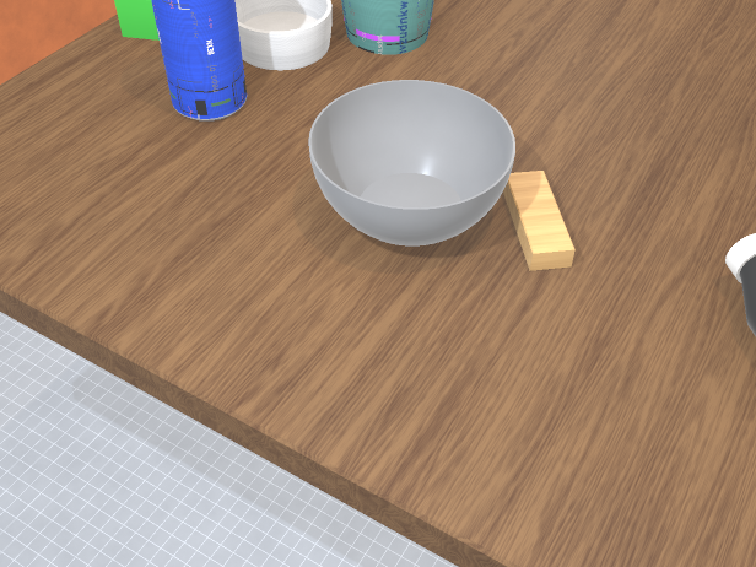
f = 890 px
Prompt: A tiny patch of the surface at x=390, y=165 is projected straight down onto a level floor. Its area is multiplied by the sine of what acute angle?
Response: 45°

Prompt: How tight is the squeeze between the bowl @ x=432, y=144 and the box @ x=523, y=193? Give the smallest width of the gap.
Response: 13 millimeters

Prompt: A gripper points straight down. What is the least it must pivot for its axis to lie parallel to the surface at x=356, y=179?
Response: 44°

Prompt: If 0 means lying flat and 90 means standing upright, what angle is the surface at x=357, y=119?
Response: 73°

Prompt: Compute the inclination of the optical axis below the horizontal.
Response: 48°

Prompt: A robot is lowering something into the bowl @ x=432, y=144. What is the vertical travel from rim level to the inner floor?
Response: 55 millimeters

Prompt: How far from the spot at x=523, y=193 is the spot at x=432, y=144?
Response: 74 millimeters

